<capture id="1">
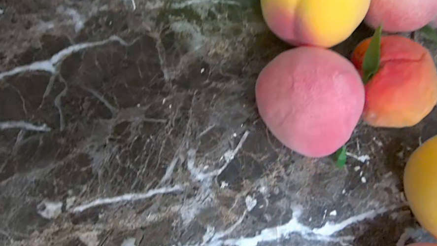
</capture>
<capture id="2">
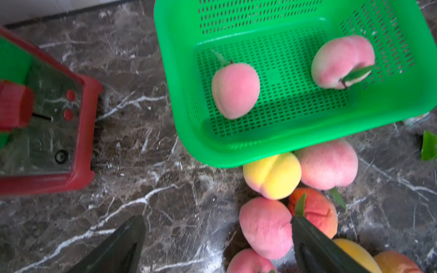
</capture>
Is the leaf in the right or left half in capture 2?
right
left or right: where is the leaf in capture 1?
right
